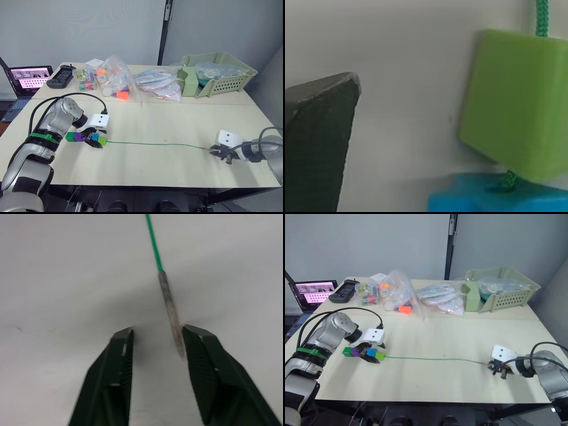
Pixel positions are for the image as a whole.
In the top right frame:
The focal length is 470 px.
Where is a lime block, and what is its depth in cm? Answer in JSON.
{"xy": [534, 119], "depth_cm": 9.9}
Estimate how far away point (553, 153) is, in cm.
9.9
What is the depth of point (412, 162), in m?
0.117
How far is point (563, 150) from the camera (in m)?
0.102
